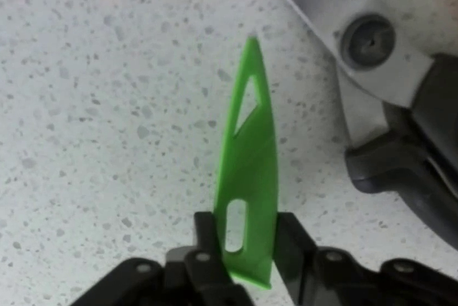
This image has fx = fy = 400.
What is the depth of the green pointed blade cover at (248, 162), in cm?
15.9
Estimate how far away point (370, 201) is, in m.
0.18
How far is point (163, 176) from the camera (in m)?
0.18
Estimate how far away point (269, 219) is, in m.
0.16
